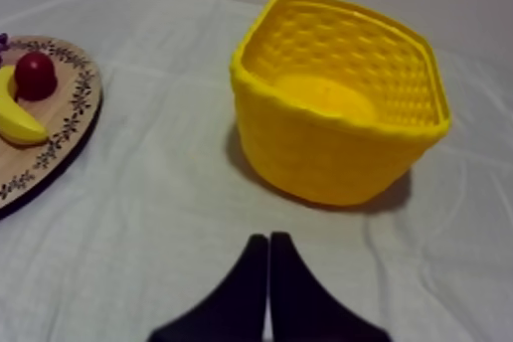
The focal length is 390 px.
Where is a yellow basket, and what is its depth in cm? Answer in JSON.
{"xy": [362, 136], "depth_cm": 26.1}
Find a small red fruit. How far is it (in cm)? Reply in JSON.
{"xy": [35, 70], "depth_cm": 33.1}
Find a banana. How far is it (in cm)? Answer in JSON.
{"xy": [17, 125], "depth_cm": 28.7}
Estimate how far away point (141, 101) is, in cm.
38.3
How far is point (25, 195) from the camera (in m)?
0.27
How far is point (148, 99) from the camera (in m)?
0.39
